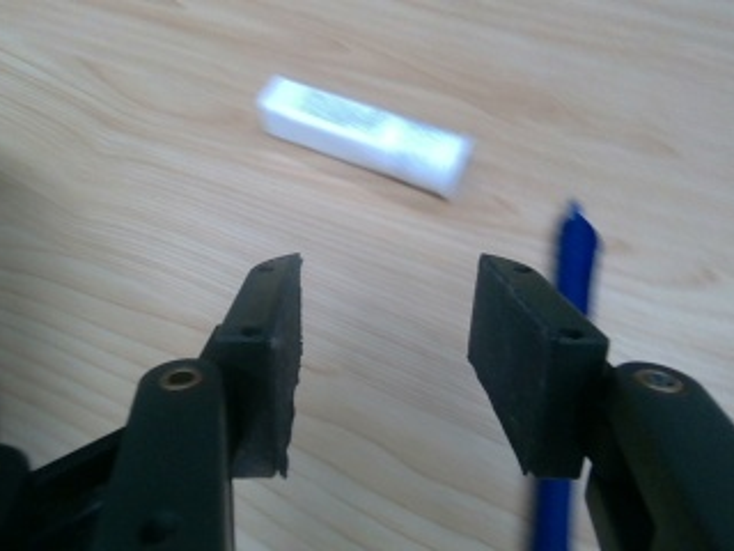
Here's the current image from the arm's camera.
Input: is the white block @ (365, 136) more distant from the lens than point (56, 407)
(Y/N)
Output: Y
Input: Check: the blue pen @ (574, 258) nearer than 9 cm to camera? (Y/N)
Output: N
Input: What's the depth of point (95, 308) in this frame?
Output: Point (95, 308) lies at roughly 18.6 cm from the camera.
